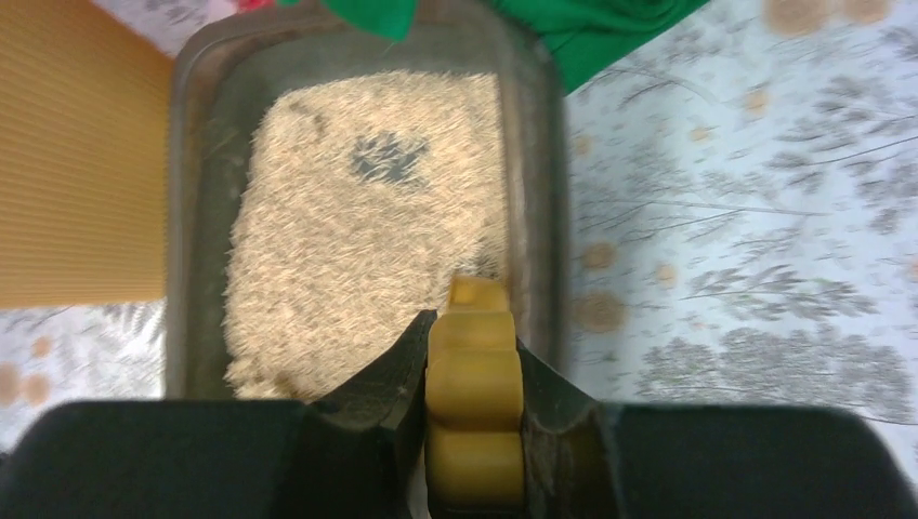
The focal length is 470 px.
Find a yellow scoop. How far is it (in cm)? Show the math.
Position in the image: (474, 378)
Endpoints: (424, 396), (523, 396)
Span in pixels = 523 − 424 = 99 px
Actual span ≈ 1.8 cm
Distance from the camera = focal length × actual span / span in pixels = 470 × 1.8 / 99 = 8.5 cm
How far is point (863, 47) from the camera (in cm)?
30.0
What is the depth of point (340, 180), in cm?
36.1
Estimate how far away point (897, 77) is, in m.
0.294
